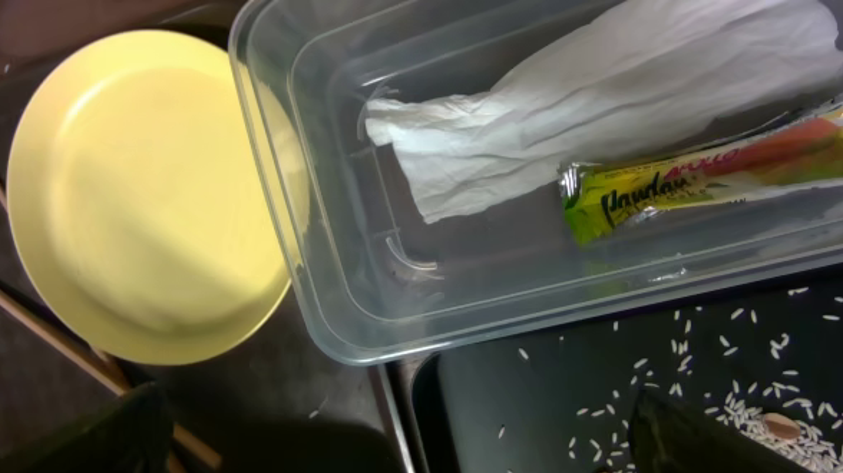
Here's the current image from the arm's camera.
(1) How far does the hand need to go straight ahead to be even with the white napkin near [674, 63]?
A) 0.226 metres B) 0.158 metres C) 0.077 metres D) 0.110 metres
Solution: B) 0.158 metres
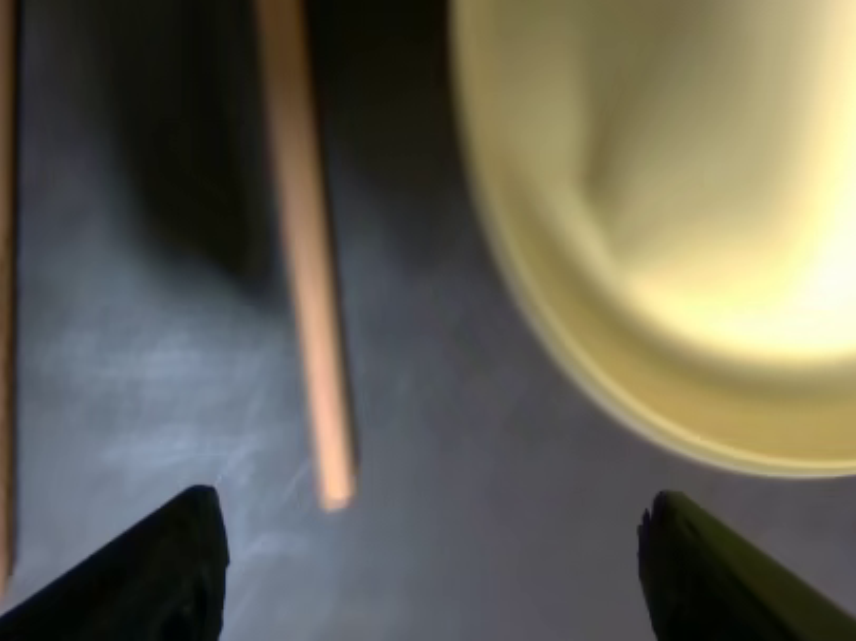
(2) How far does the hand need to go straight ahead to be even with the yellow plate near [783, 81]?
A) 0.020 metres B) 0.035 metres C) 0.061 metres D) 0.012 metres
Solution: C) 0.061 metres
